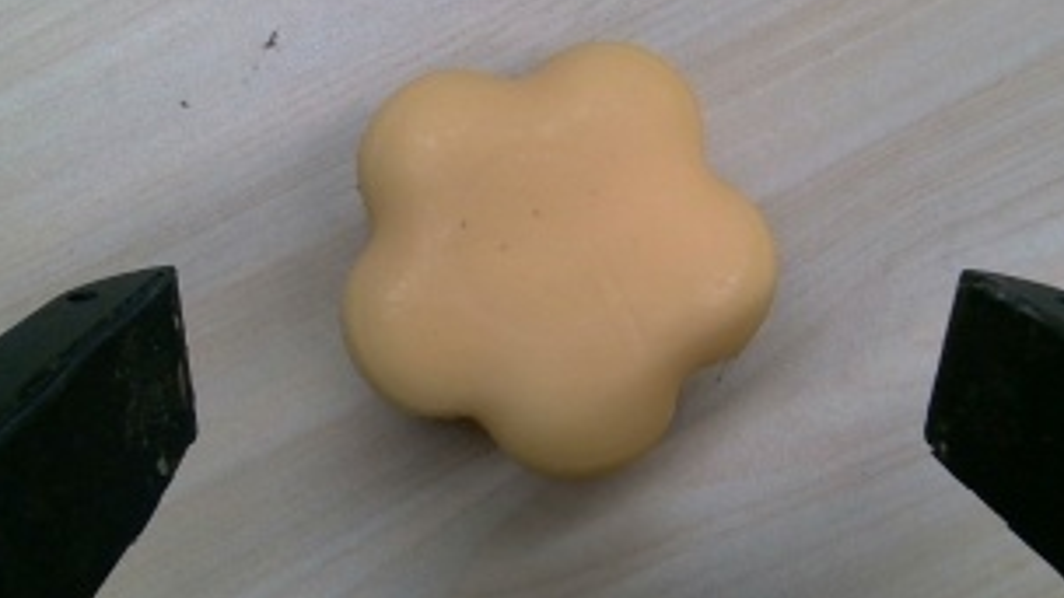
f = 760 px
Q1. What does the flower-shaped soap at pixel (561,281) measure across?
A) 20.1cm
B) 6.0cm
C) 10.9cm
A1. B

